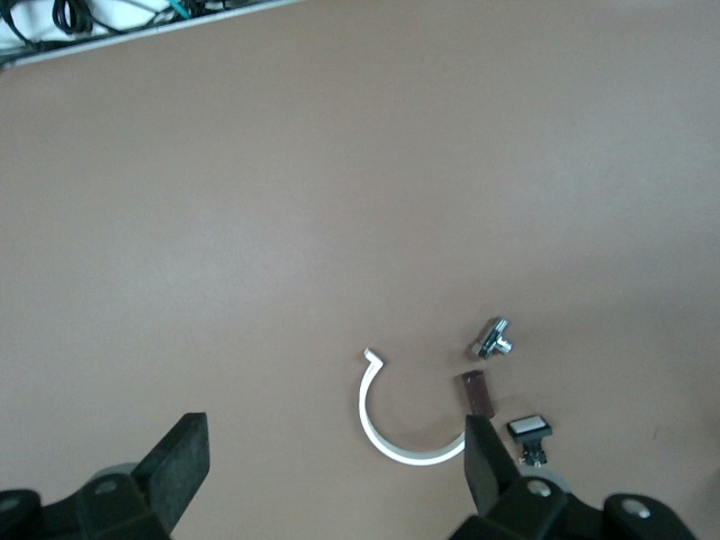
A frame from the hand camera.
From the camera, how far is the point at [245, 167]?
(1) 0.593 m
(2) 1.172 m
(1) 0.593 m
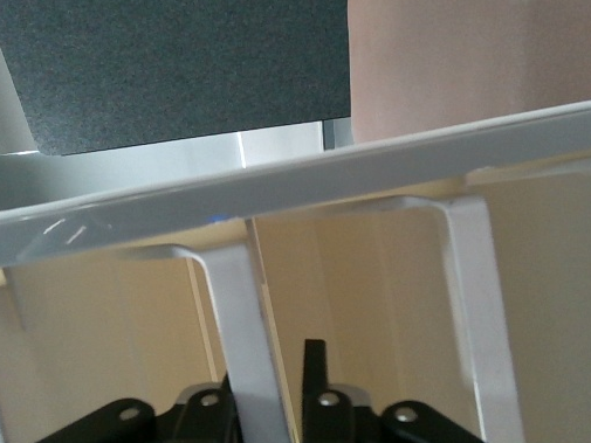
From the camera, how far is the point at [392, 385]?
(1) 0.184 m
(2) 0.042 m
(3) 0.385 m
(4) 0.088 m
(1) 0.184 m
